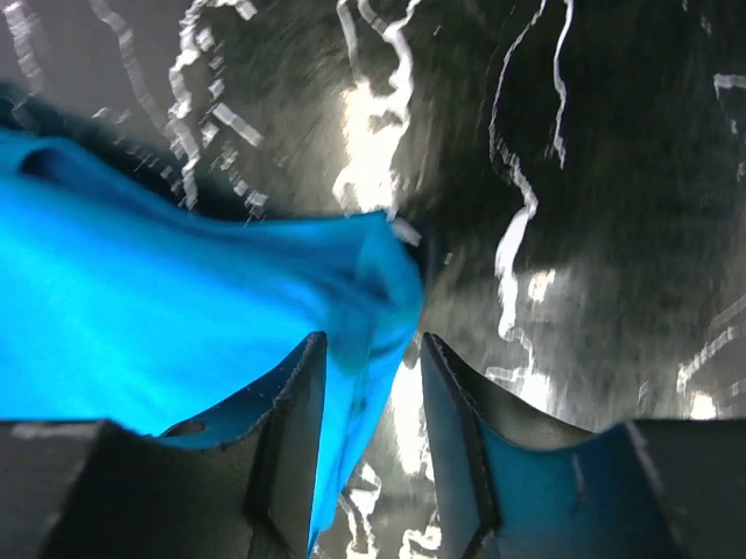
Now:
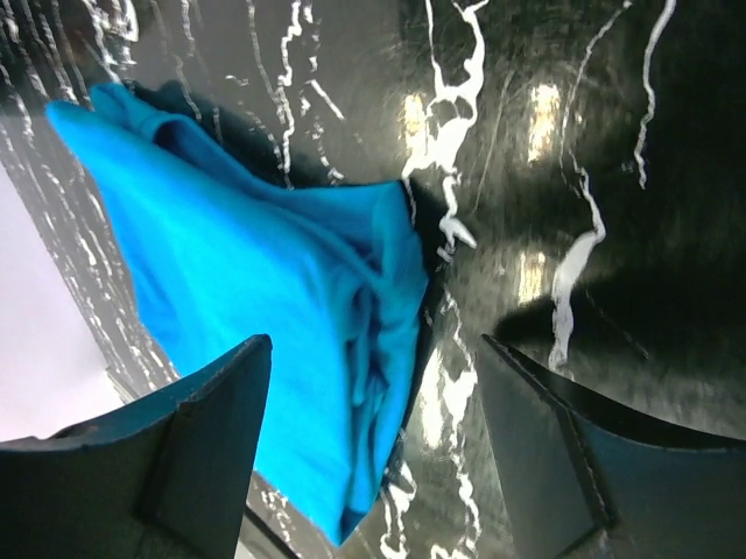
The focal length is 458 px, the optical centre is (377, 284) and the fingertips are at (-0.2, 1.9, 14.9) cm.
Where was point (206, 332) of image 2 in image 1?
[104, 389]
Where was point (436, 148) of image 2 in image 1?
[368, 159]
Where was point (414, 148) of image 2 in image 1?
[344, 162]
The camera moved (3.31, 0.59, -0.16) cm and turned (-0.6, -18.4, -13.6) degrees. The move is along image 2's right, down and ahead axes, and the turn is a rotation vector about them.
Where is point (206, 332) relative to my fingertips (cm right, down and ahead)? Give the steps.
In image 1: (104, 389)
Lens distortion: small
Without the rotation = (104, 389) rotated by (0.6, 18.4, 13.6) degrees = (262, 329)
Shift in x = 262 − 206 = 56 px
Pixels from centre = 262 − 377 = -115 px
Depth = (focal length × move right − pixels from centre × move ahead) ÷ shift = (458 × 3.31 − (-115) × (-0.16)) ÷ 56 = (1515.98 − 18.4) ÷ 56 = 1497.58 ÷ 56 = 26.7 cm
Right of the camera = (x − centre x) × depth ÷ focal length = (206 − 377) × 26.7 ÷ 458 = -10.0 cm
Down from the camera = (y − centre y) × depth ÷ focal length = (332 − 284) × 26.7 ÷ 458 = 2.8 cm
From the fingertips = (right, down, depth) − fingertips = (-10.0, 2.8, 26.7) − (-0.2, 1.9, 14.9) = (-9.8, 0.9, 11.8) cm
Between the fingers? no
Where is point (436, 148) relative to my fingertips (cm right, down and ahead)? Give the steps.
In image 1: (368, 159)
Lens distortion: small
Without the rotation = (368, 159) rotated by (0.6, 18.4, 13.6) degrees = (551, 166)
Shift in x = 551 − 436 = 115 px
Pixels from centre = 551 − 377 = 174 px
Depth = (focal length × move right − pixels from centre × move ahead) ÷ shift = (458 × 3.31 − 174 × (-0.16)) ÷ 115 = (1515.98 − (-27.84)) ÷ 115 = 1543.82 ÷ 115 = 13.4 cm
Right of the camera = (x − centre x) × depth ÷ focal length = (436 − 377) × 13.4 ÷ 458 = 1.7 cm
Down from the camera = (y − centre y) × depth ÷ focal length = (148 − 284) × 13.4 ÷ 458 = -4.0 cm
From the fingertips = (right, down, depth) − fingertips = (1.7, -4.0, 13.4) − (-0.2, 1.9, 14.9) = (1.9, -5.9, -1.5) cm
Between the fingers? no
